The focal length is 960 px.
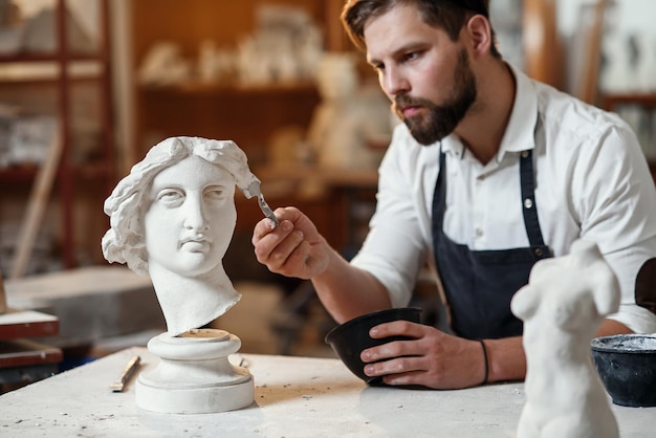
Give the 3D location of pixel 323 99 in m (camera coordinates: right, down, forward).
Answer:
(-0.03, -0.76, 6.09)

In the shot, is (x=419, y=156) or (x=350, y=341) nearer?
(x=350, y=341)

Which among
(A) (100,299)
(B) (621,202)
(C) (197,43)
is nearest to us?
(B) (621,202)

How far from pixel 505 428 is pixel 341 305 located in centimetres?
72

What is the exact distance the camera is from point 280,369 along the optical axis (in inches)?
79.7

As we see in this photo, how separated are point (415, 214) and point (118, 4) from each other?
326 centimetres

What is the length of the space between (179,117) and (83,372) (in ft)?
13.3

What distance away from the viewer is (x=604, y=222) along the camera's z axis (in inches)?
83.0

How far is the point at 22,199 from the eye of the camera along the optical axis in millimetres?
4863

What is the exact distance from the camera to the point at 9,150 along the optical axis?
4.54 meters

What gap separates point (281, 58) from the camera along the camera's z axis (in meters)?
5.51

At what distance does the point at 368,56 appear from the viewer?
229cm

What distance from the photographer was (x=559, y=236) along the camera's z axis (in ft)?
7.29

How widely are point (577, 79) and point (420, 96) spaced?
250 cm

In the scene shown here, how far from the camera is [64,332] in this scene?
3012 millimetres

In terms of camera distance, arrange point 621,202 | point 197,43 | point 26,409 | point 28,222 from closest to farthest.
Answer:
point 26,409 → point 621,202 → point 28,222 → point 197,43

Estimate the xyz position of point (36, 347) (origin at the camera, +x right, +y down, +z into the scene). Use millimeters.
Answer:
(-641, 282, 2107)

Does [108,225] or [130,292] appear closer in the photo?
[130,292]

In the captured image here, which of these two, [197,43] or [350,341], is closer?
[350,341]

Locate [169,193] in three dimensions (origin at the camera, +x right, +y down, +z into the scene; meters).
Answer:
(-0.28, -0.05, 1.69)

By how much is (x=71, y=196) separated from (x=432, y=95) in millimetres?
2826

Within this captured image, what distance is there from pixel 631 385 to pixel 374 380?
48cm

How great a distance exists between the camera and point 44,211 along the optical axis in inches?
188
